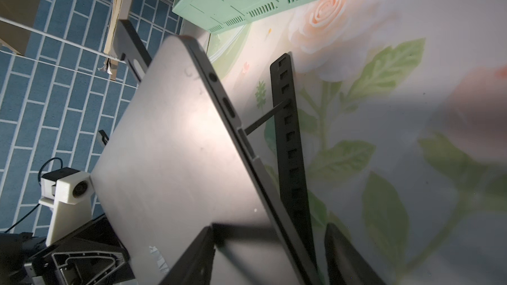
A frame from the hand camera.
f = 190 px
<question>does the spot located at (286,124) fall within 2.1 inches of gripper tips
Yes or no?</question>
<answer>No</answer>
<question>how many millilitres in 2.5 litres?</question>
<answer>2500 mL</answer>
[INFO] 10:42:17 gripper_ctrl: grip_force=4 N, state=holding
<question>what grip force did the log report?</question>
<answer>The log reported a grip force of 4 N.</answer>
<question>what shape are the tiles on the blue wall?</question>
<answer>rectangular, like bricks</answer>
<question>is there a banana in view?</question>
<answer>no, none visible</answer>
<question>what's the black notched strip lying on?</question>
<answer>the floral-patterned surface</answer>
